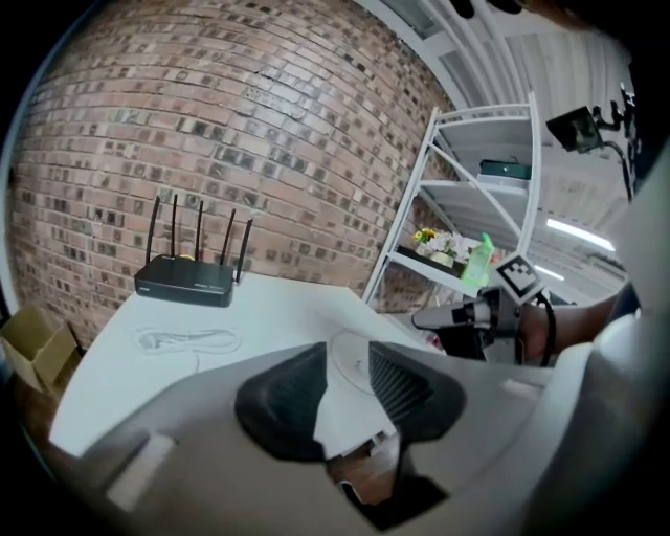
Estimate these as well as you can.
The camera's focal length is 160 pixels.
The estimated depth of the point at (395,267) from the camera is 38.5 inches.
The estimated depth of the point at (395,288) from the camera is 42.0 inches.
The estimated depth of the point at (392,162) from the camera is 27.3 inches.
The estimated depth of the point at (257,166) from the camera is 17.9 inches.
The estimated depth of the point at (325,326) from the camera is 17.6 inches.
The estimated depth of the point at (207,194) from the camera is 16.0 inches.
